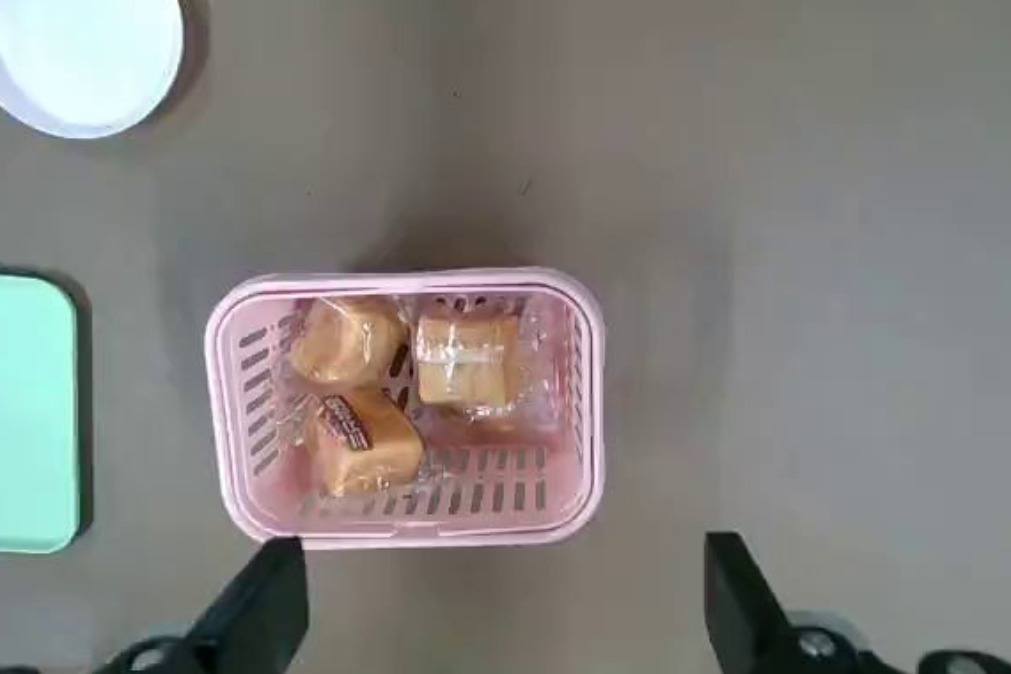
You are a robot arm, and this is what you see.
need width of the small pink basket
275 millimeters
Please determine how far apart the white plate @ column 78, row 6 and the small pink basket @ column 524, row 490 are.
545 millimeters
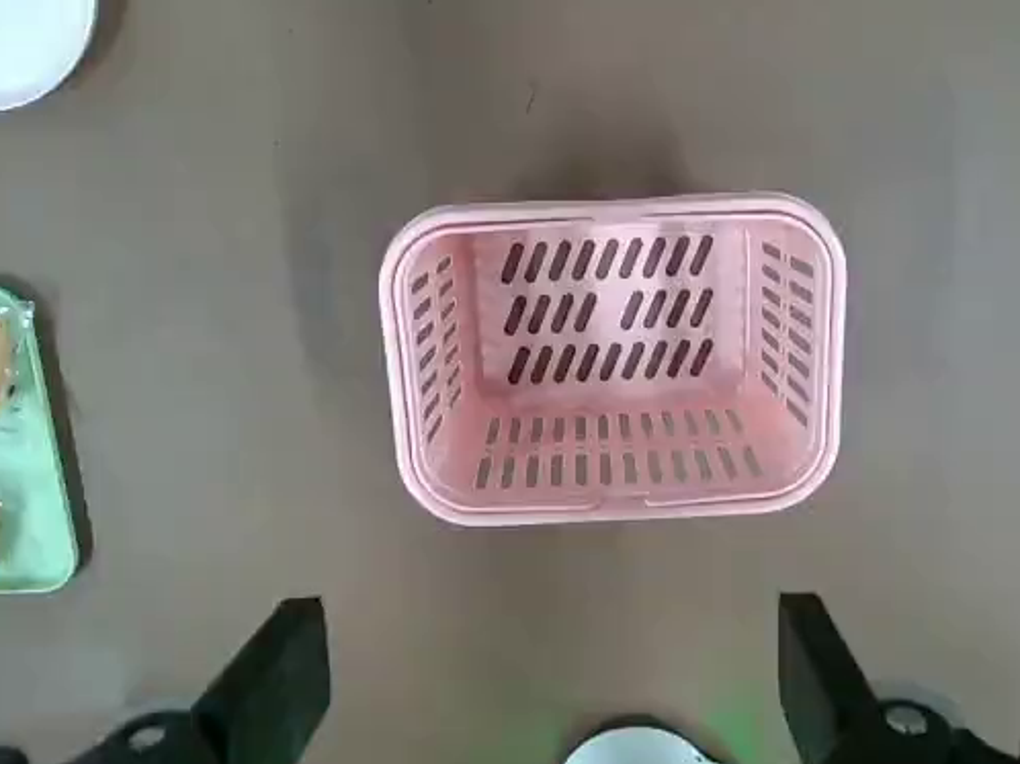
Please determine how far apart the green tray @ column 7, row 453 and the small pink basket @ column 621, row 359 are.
505 millimeters
